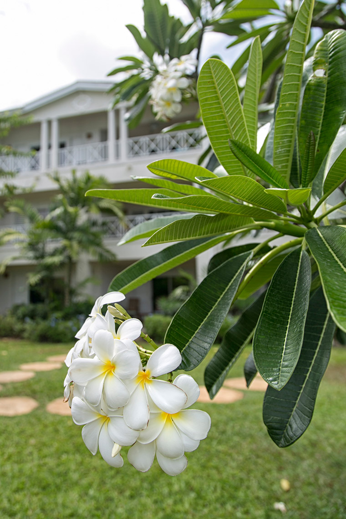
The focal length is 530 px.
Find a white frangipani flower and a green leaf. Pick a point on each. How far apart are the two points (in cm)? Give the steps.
White frangipani flower: pixel (171, 434), depth ≈ 50.9 cm
Green leaf: pixel (303, 379), depth ≈ 66.6 cm
Difference across the image ≈ 16.5 cm
Depth difference = 66.6 - 50.9 = 15.7 cm
Distance = sqrt(difference across the image^2 + depth difference^2) = sqrt(16.5^2 + 15.7^2) = 22.8 cm
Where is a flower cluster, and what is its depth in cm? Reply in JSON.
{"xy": [131, 393], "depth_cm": 50.5}
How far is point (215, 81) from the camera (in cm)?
64.6
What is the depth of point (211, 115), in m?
0.660
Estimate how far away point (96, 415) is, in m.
0.531
